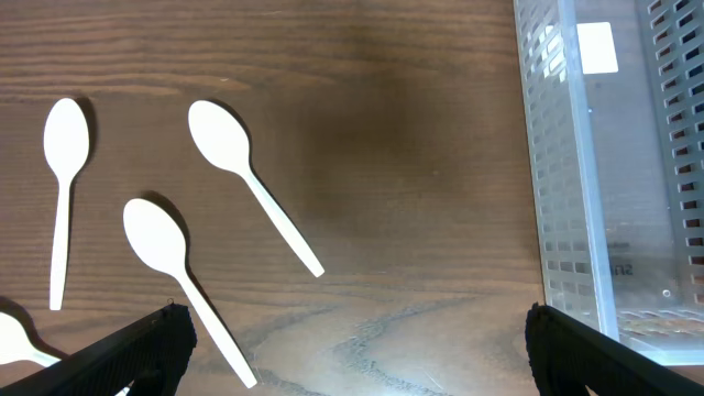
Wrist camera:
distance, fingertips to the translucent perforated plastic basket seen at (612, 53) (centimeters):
33
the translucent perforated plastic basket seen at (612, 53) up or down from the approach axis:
up
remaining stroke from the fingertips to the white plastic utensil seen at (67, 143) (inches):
8
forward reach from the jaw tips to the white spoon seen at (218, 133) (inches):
8
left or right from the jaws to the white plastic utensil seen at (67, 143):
left
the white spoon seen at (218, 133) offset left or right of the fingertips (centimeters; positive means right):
-11
